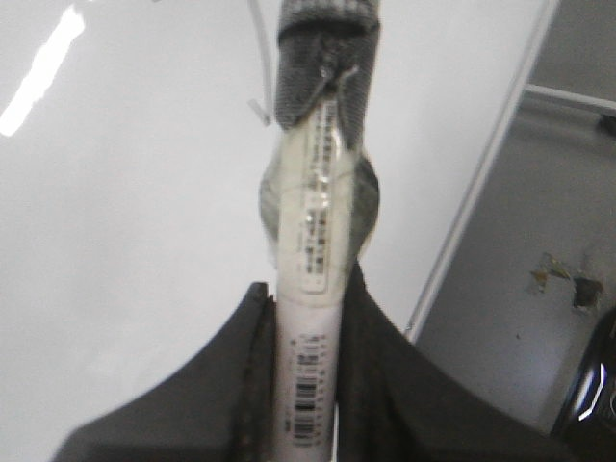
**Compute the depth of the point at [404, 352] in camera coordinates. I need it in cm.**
8.5 cm

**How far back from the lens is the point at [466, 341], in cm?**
103.6 cm

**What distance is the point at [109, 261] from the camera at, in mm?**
294 mm

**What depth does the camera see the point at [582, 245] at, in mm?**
1039 mm

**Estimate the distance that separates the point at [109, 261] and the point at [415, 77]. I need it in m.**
0.256 m

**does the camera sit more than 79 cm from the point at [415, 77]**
no

